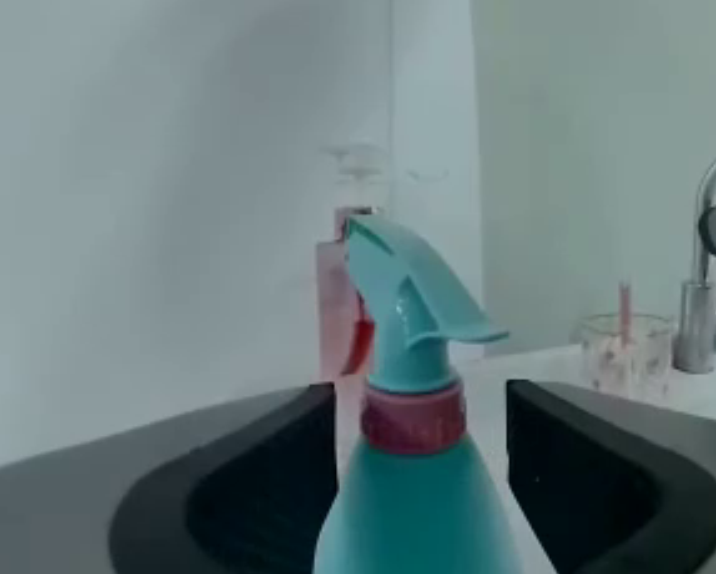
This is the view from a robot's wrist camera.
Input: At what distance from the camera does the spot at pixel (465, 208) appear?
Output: Roughly 14.7 inches.
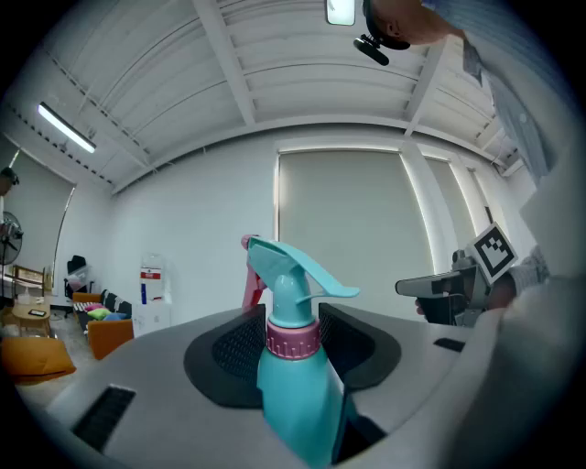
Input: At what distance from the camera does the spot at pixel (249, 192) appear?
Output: Roughly 48.3 inches.
